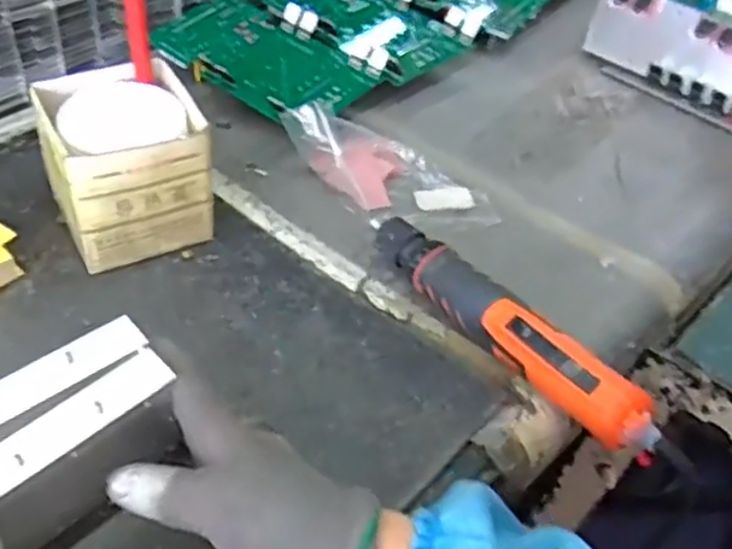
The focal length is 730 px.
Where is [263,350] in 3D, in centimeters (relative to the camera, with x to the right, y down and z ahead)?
(-7.5, 5.4, 52.2)

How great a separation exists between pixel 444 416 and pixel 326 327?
0.358ft

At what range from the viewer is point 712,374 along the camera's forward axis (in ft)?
1.88

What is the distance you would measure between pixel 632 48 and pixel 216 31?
478mm

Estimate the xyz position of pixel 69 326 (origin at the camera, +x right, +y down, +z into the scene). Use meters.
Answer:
(-0.217, 0.038, 0.513)

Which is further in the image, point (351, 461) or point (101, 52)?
point (101, 52)

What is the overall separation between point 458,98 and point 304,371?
424mm

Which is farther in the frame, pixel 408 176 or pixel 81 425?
pixel 408 176

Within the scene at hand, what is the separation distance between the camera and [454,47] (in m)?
0.86

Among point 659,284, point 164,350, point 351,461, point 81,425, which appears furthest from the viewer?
point 659,284

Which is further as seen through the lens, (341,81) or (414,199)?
(341,81)

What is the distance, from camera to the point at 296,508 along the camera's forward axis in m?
0.36

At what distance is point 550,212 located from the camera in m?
0.68

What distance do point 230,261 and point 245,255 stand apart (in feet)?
0.04

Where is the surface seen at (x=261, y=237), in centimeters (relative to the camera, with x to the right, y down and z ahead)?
(-9.0, -3.1, 61.1)

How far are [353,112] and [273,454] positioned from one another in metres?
0.47

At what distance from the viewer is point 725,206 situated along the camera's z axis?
75.7 centimetres

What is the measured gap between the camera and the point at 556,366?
48.9 centimetres

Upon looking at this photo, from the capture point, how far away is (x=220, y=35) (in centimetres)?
78.4

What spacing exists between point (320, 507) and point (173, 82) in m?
0.36

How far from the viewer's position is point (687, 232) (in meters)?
0.70

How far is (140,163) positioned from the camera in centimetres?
50.9

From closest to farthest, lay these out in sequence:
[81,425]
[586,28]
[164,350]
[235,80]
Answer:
1. [81,425]
2. [164,350]
3. [235,80]
4. [586,28]
